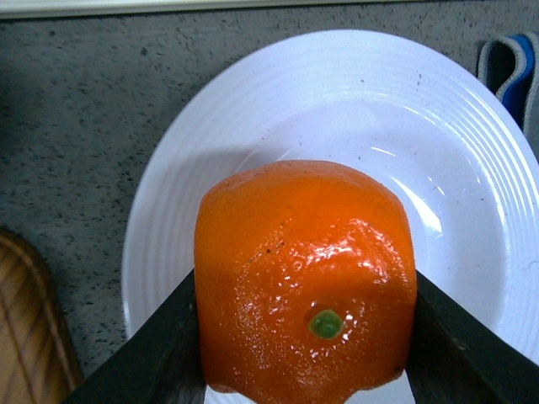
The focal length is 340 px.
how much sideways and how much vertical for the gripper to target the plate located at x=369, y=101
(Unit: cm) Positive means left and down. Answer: -4.0, -2.9
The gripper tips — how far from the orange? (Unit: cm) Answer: 3.0
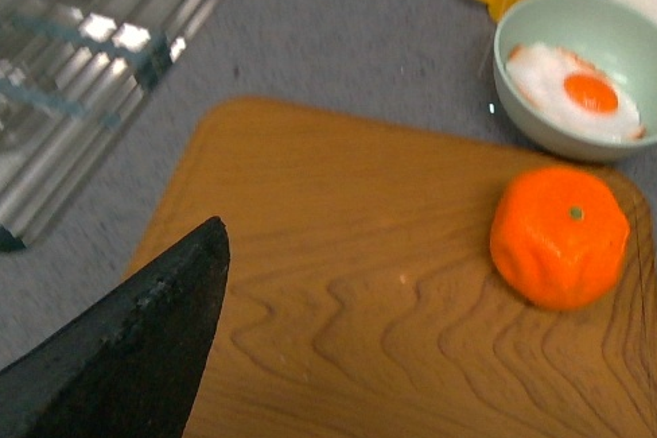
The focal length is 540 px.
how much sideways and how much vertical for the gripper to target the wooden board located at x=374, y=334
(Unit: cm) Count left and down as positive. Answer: 2.3, 16.3
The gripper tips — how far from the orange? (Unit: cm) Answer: 17.7
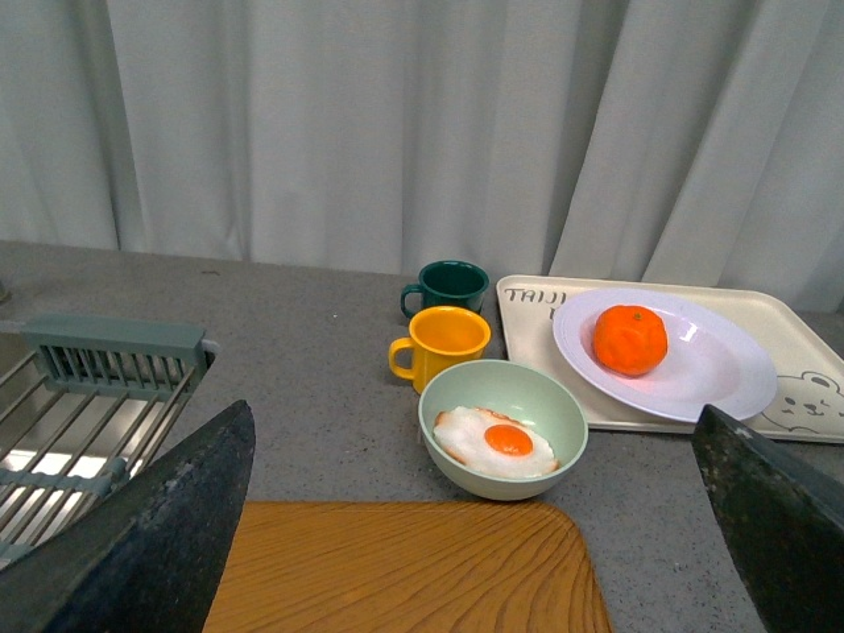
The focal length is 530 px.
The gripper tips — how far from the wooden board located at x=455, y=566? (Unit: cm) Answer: 29.3
